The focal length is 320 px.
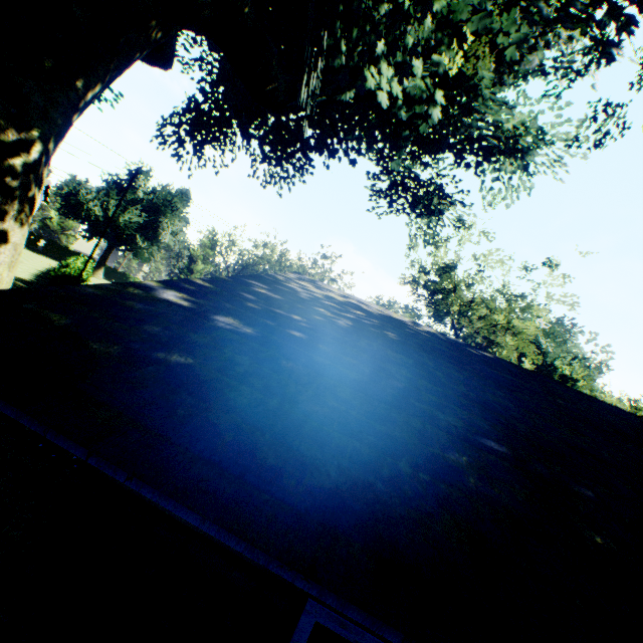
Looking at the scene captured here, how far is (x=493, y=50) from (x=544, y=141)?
23.1 feet

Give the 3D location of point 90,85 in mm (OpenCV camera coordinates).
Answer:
(-6018, -6149, 8391)

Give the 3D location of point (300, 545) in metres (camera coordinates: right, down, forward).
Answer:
(-0.08, 0.85, 1.22)

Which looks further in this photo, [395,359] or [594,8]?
[594,8]

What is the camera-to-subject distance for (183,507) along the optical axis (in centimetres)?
130

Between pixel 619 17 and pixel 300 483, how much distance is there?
974 cm

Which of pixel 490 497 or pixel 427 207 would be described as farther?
pixel 427 207

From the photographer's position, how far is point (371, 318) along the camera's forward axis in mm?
5965

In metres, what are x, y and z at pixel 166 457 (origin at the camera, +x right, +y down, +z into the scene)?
(-0.66, 0.58, 1.36)

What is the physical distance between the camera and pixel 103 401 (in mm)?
1533

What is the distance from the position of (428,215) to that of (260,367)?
82.6ft

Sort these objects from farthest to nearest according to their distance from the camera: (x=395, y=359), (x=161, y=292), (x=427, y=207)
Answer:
(x=427, y=207) > (x=395, y=359) > (x=161, y=292)

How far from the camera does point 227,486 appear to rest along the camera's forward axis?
4.40 ft

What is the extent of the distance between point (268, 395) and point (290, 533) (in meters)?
0.98

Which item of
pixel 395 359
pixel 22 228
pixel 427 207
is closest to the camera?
pixel 395 359

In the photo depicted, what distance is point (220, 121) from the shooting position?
22672mm

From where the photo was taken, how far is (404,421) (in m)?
2.51

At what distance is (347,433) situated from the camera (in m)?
2.05

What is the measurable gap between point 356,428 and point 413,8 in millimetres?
8032

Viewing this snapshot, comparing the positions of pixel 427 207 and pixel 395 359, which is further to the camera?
pixel 427 207

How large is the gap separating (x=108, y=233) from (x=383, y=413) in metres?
75.9

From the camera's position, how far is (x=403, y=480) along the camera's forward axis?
181 centimetres

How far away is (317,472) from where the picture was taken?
1618 mm
